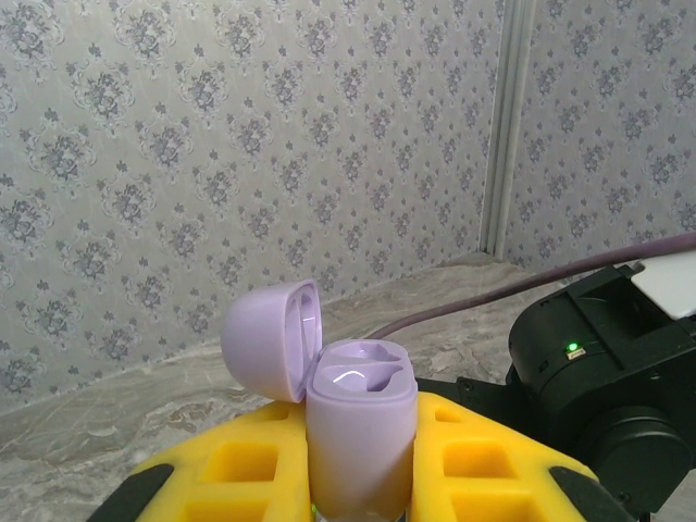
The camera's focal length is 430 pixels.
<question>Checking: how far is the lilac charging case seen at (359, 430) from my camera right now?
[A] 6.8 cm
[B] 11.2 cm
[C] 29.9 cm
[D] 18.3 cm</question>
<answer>[A] 6.8 cm</answer>
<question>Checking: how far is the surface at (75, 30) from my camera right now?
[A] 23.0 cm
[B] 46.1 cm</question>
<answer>[B] 46.1 cm</answer>
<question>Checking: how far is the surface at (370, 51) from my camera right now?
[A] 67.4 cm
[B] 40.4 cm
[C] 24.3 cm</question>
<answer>[A] 67.4 cm</answer>
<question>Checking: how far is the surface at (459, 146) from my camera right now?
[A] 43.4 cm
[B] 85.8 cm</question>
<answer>[B] 85.8 cm</answer>
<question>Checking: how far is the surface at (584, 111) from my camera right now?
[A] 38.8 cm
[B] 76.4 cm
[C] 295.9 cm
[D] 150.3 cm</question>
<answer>[B] 76.4 cm</answer>
